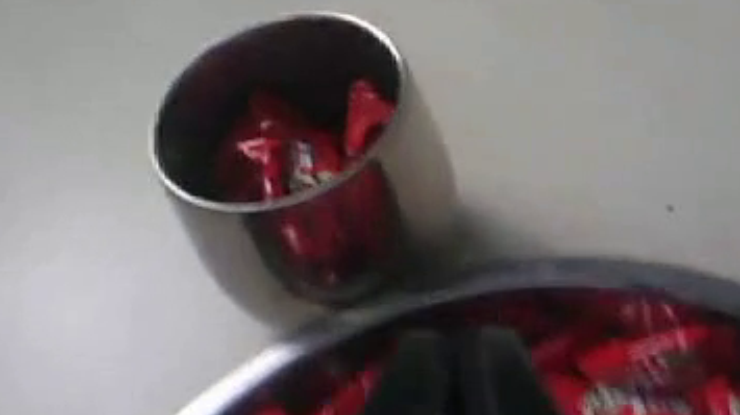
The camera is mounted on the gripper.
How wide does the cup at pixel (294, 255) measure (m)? 0.066 m
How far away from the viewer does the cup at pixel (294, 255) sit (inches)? 9.9 in
